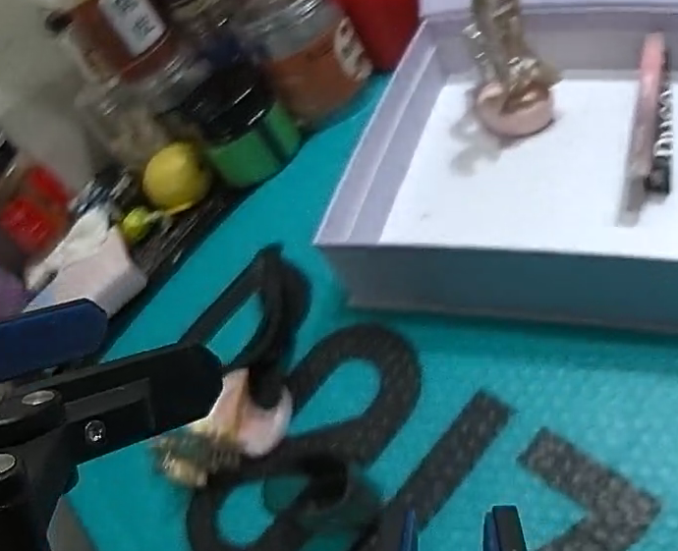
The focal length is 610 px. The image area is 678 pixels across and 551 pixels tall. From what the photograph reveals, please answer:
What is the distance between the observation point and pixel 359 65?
47.0cm

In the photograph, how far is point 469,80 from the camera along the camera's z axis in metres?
0.449

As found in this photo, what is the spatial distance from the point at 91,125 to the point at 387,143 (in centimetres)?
30.3

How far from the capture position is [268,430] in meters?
0.328

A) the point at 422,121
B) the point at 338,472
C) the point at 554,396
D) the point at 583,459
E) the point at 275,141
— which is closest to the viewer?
the point at 583,459

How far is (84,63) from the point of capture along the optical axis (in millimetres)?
494

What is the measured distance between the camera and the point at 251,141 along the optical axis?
45.7 centimetres

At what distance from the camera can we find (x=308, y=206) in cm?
43.9

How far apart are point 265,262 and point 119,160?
25.5cm

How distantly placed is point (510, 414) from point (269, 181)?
0.283m

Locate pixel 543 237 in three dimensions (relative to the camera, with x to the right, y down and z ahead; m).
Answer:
(0.116, -0.024, 0.333)

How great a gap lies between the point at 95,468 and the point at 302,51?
13.06 inches

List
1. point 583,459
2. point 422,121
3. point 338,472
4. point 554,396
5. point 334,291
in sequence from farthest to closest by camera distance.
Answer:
point 422,121
point 334,291
point 338,472
point 554,396
point 583,459

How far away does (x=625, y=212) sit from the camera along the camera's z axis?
0.320m

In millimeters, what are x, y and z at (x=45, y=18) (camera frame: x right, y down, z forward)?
(-280, -244, 483)

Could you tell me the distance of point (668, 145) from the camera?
306 mm

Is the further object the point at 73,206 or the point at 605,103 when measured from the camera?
the point at 73,206

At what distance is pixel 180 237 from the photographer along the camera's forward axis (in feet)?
1.622

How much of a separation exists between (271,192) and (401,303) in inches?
6.88

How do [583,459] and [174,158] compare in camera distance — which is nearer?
[583,459]

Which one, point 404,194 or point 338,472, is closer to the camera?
point 338,472

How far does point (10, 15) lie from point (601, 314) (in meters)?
0.541

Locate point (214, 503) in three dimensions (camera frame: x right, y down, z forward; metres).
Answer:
(-0.074, 0.126, 0.322)
